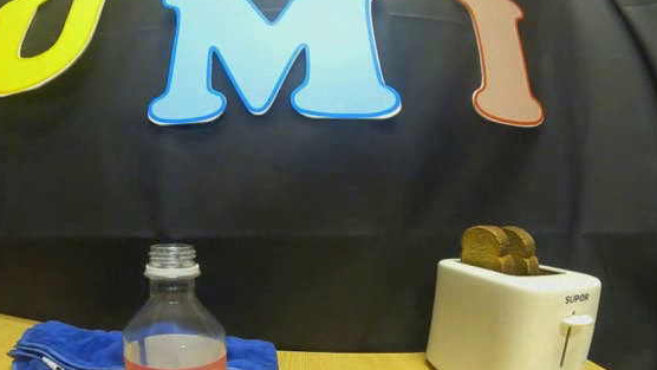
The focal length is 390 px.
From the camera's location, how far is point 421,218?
0.527m

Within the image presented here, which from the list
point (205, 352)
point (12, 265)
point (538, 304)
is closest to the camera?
point (205, 352)

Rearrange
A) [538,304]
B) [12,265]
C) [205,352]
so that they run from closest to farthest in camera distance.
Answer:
[205,352] → [538,304] → [12,265]

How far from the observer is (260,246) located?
51.7 centimetres

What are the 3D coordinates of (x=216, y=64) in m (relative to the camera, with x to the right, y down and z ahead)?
(-0.162, -0.219, 0.548)

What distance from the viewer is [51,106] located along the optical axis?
531 millimetres

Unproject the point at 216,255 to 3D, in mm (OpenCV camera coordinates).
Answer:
(-158, 113, 514)

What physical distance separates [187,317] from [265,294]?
35.3 centimetres

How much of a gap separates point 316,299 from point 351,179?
0.652 feet

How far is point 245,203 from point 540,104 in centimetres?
52.0

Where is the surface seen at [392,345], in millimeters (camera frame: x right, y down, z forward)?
(104, 262, 510)

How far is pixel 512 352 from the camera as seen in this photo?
0.951 ft

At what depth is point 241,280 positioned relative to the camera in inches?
20.18

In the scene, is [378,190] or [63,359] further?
[378,190]

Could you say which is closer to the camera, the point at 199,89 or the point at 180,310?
the point at 180,310

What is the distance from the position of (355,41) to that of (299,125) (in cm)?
18.4

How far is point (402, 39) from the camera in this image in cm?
56.7

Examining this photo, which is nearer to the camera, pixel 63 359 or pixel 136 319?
pixel 136 319

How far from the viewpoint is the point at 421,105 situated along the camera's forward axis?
1.802 feet

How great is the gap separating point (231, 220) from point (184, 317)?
35.3 cm

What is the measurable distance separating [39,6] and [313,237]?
79.6 centimetres

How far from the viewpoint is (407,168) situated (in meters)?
0.534

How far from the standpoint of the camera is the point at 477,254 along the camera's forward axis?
41.5 cm
